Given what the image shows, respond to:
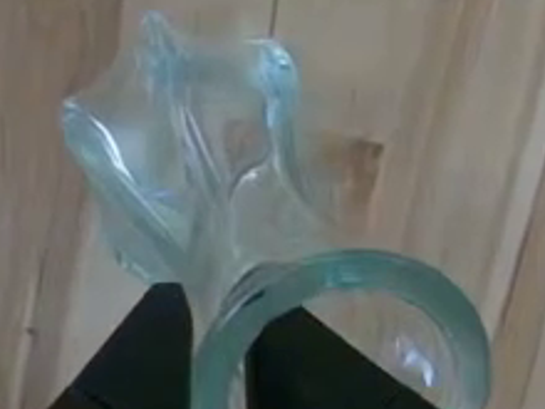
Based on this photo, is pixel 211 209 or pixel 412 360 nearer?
pixel 211 209

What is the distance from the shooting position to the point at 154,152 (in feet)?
0.700

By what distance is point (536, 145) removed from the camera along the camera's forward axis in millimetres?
229

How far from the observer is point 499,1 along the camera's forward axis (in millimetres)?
218

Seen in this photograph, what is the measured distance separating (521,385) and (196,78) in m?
0.129

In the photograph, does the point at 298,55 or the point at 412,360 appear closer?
the point at 298,55

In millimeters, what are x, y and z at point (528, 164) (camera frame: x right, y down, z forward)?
(68, -11, 230)

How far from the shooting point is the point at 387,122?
0.222 metres

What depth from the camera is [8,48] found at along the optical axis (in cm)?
20.3

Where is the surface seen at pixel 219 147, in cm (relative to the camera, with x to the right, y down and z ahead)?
(-1.5, -1.5, 21.5)

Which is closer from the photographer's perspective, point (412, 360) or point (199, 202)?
point (199, 202)

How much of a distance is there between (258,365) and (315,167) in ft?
0.460

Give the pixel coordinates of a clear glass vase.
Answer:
[204, 192]

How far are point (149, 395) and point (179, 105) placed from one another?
0.481 ft

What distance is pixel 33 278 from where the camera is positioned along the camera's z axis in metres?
0.219

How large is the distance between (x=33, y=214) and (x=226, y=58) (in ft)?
0.222

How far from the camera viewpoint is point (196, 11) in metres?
0.208

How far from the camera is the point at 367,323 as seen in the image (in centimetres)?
23.4
